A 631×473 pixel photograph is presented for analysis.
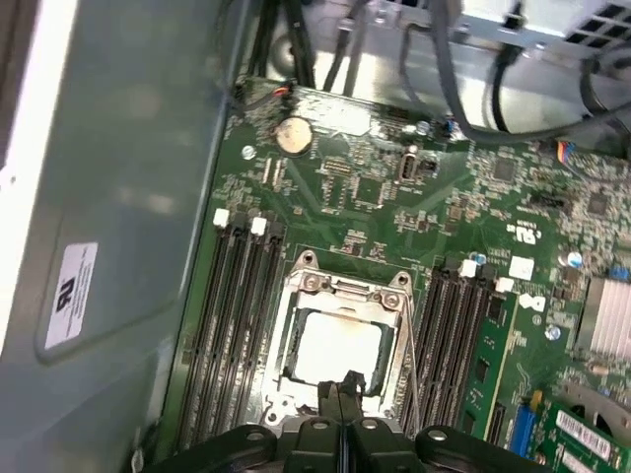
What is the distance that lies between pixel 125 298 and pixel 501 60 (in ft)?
0.799

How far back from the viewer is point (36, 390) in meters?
0.108

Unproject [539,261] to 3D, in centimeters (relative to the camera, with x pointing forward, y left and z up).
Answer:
(22.7, -13.2, -1.2)

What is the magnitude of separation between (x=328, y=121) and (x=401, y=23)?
8.0cm

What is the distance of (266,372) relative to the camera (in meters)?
0.225

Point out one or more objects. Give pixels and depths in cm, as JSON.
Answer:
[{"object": "cpu", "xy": [340, 346], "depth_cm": 21.8}]

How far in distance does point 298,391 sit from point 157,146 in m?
0.149

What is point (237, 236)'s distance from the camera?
0.711 ft

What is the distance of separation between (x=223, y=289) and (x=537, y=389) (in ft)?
0.635

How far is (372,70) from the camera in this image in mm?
240

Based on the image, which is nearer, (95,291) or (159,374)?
(95,291)

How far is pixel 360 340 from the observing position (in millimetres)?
219

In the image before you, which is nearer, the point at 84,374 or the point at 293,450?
the point at 293,450

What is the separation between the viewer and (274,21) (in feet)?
0.790

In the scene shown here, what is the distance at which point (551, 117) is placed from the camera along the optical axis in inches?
9.42

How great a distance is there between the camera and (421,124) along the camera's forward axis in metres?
0.225

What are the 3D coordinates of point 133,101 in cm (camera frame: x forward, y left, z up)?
(12.5, 5.8, 4.6)

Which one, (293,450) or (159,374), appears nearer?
(293,450)
